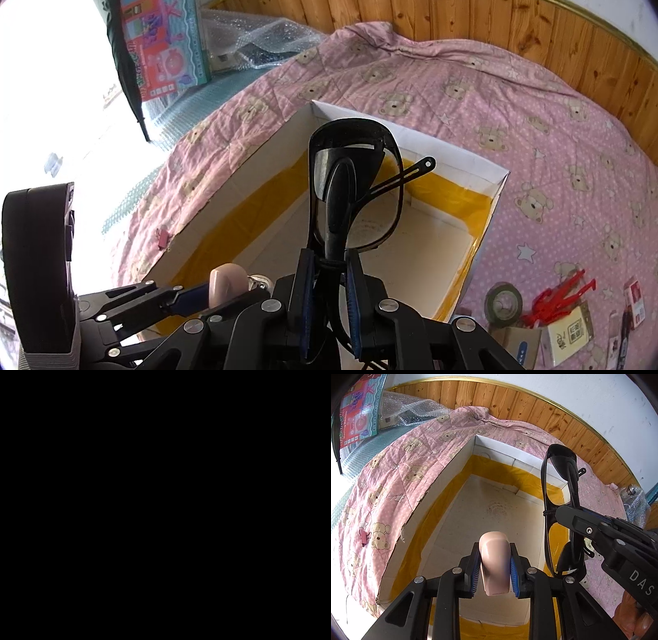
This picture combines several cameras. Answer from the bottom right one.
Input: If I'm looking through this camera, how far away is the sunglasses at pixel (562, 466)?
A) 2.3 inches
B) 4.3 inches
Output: B) 4.3 inches
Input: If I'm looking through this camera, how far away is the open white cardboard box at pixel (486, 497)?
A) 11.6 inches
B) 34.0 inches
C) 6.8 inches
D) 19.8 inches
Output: A) 11.6 inches
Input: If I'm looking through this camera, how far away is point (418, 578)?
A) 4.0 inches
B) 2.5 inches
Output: B) 2.5 inches
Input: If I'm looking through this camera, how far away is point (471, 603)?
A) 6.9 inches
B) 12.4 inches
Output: A) 6.9 inches
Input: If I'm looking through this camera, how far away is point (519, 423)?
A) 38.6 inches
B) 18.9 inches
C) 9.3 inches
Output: B) 18.9 inches
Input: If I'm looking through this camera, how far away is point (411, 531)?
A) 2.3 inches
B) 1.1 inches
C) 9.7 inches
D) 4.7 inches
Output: D) 4.7 inches
